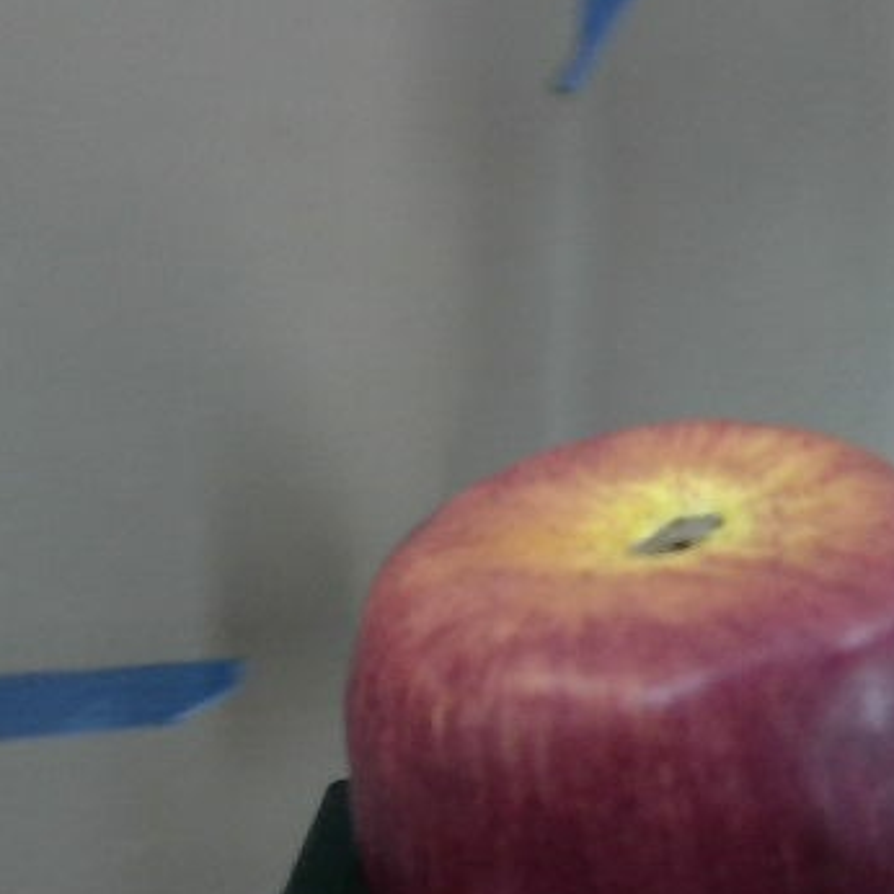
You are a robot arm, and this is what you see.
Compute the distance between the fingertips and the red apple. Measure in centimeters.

approximately 5.0 cm

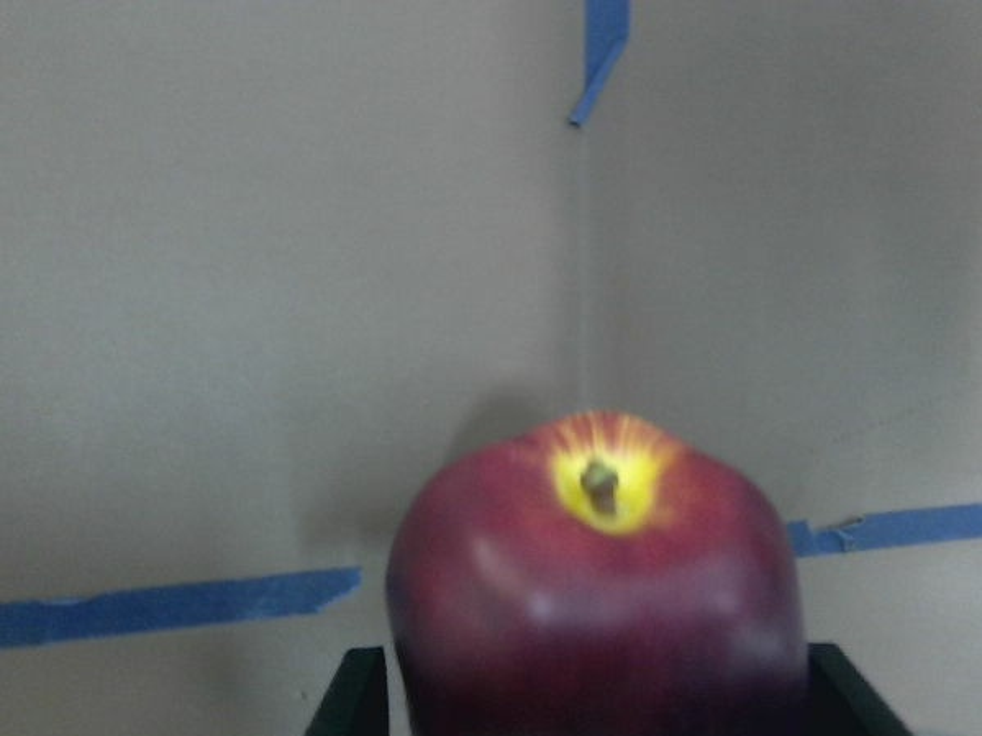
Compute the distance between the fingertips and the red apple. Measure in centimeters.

approximately 4.0 cm

